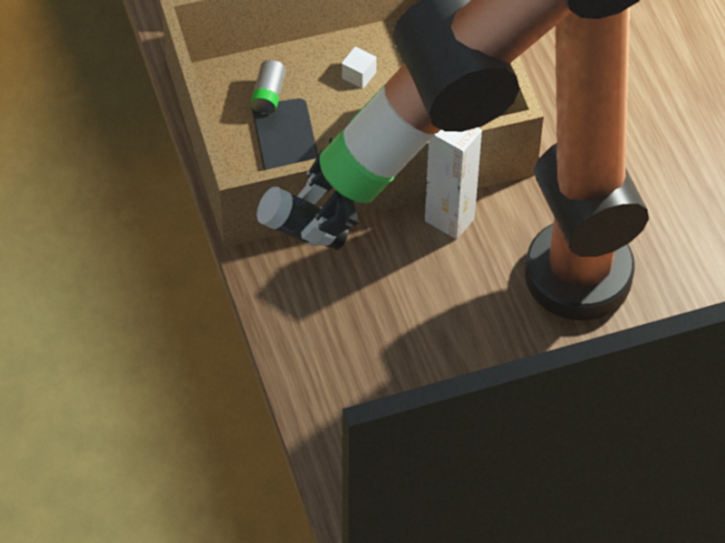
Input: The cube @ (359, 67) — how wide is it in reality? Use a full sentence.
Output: Width-wise, the cube @ (359, 67) comes in at 0.04 m.
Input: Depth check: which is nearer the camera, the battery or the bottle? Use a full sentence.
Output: When the battery and the bottle are compared by distance to the camera, the closer is the bottle.
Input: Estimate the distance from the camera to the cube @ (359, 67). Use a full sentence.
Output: From the lens, the cube @ (359, 67) is about 2.94 m away.
